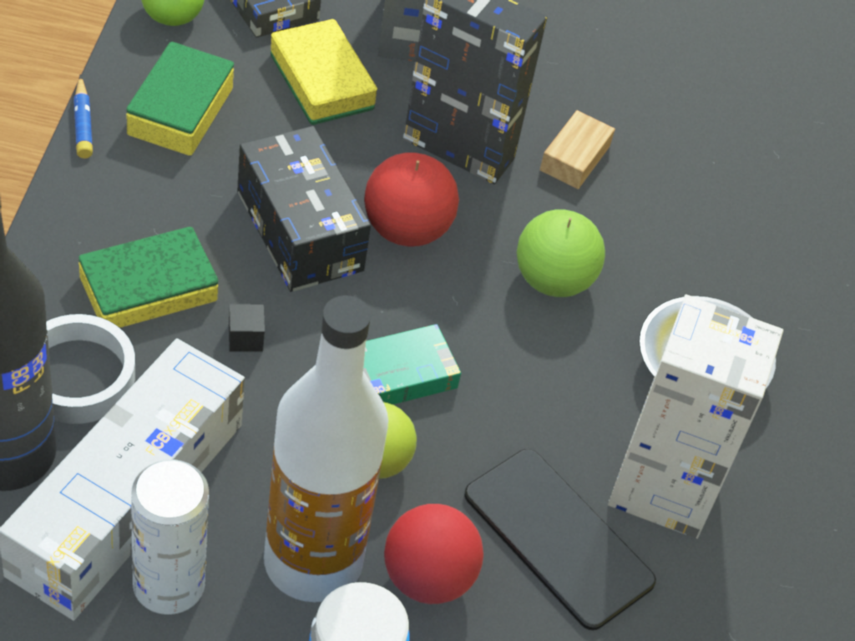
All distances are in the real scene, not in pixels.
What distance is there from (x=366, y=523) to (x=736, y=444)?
0.911 feet

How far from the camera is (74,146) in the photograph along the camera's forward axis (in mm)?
1572

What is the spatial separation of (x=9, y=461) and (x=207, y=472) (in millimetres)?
154

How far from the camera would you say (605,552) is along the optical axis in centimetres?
136.4

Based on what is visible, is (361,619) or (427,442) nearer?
(361,619)

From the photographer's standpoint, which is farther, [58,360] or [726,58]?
[726,58]

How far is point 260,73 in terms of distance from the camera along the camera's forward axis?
165.8cm

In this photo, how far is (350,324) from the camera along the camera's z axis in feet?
3.61

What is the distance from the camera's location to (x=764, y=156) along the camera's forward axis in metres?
1.67

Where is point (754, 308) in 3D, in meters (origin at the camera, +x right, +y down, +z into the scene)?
(0.289, -0.011, 1.550)

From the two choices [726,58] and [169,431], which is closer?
[169,431]

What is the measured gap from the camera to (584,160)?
160.3 cm

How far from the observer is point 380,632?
118.5 cm

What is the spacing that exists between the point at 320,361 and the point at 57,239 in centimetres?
45.6

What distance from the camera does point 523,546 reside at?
1.36 m

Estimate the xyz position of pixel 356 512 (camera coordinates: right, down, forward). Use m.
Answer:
(-0.050, 0.135, 1.231)

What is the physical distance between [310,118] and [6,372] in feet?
1.60
